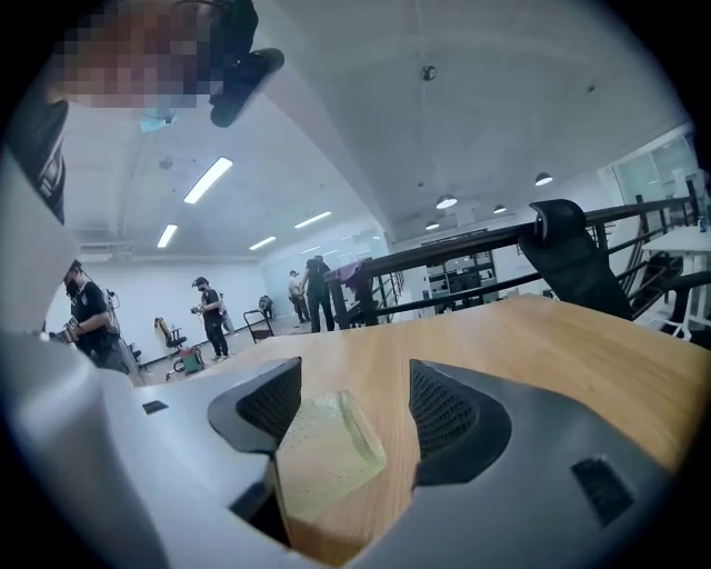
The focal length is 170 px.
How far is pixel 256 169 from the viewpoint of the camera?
2.722 m

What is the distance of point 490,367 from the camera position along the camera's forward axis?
23.4 cm

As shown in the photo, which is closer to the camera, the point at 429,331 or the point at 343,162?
the point at 429,331

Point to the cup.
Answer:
(326, 453)

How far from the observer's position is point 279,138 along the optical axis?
2.212 metres

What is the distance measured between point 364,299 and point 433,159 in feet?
13.622

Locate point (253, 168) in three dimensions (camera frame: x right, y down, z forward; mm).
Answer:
(-2048, -2248, 2666)

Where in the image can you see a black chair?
[572,261]

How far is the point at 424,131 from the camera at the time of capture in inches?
94.46

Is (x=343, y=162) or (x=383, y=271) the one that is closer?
(x=383, y=271)

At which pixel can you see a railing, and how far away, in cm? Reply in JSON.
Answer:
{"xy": [449, 248], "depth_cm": 64.9}

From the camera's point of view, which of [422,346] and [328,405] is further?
[422,346]

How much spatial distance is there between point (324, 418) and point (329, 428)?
2.7 cm

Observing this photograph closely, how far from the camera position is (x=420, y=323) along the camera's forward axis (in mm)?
554

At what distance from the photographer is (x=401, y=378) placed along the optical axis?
0.962 ft

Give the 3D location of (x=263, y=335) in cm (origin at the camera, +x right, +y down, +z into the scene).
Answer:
(-129.7, 75.7, 211.4)

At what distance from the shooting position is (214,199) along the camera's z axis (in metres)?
2.998

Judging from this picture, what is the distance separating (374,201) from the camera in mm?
2898

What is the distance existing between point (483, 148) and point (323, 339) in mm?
4975

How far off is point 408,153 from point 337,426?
13.741 feet
